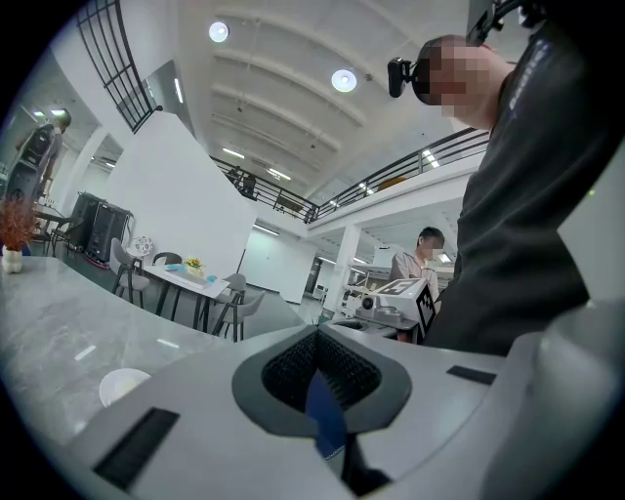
I wonder if point (345,125) is further away from the camera than point (359,208). Write 1 for yes and 0 for no.
1
From the camera, how far is point (276,197)?
Around 16.4 ft.
What is the depth value of point (336,168)?
It's 16.0 ft away.
